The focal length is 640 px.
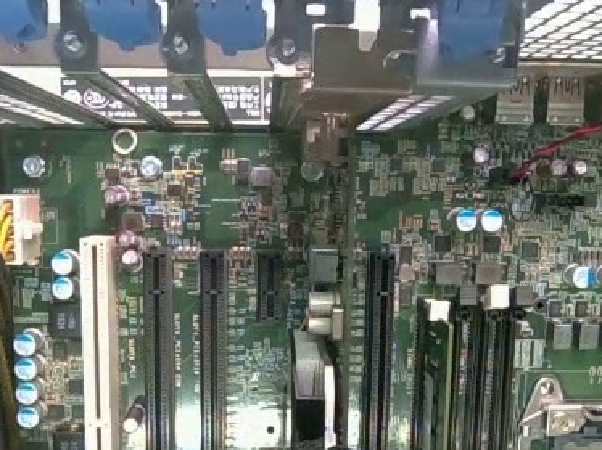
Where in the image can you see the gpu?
[316, 365]

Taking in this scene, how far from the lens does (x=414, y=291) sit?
0.24 meters

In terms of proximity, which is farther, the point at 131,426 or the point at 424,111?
the point at 131,426

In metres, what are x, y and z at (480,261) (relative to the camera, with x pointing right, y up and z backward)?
(0.067, -0.014, -0.238)

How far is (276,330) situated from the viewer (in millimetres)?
235

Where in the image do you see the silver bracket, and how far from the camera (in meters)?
(337, 61), 0.125 meters

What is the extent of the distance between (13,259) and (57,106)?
2.39 inches

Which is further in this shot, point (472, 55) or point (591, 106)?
point (591, 106)

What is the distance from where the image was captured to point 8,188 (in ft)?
0.75

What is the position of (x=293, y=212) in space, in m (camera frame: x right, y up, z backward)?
(-0.003, 0.004, -0.234)

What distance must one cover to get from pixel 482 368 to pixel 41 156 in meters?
0.18

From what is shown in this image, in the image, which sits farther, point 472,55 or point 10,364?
point 10,364

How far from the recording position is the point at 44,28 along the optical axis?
0.380 feet

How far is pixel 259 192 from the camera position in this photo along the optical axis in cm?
23.3

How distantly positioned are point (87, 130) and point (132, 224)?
3.7 cm

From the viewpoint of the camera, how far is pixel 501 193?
0.24 metres

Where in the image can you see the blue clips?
(119, 10)

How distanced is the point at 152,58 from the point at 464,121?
140 millimetres

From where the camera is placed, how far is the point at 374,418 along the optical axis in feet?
0.78

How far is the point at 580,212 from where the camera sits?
24.0 centimetres
